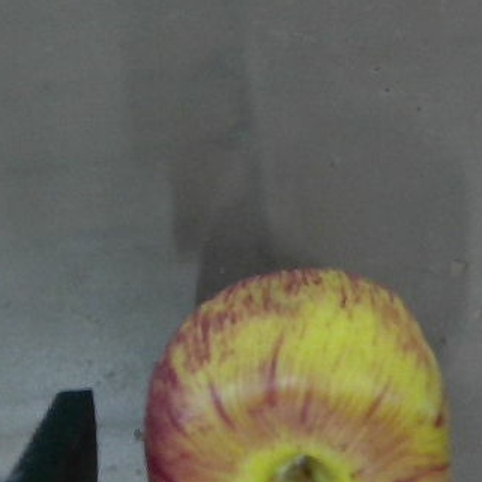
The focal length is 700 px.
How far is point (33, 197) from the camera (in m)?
0.184
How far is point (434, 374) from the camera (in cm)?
13.5
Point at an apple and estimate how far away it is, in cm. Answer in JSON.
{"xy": [298, 401], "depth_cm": 12.5}
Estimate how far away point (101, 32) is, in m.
0.179
